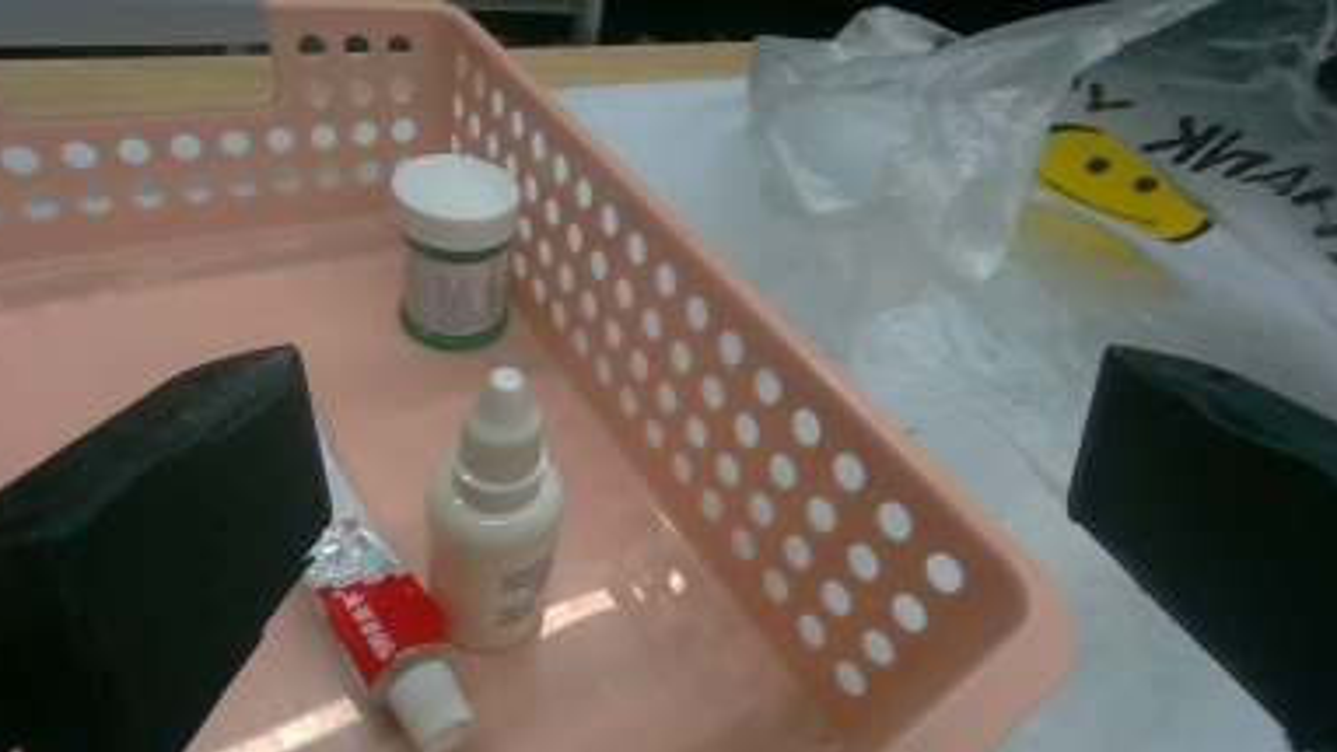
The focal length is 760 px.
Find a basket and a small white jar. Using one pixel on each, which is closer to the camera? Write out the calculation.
Basket: pixel (803, 645), depth ≈ 20.3 cm
Small white jar: pixel (456, 194), depth ≈ 24.0 cm
Compare the depths: 20.3 < 24.0
Closer to the camera: basket
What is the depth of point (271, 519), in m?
0.073
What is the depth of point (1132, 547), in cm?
7.8
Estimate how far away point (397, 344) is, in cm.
26.6
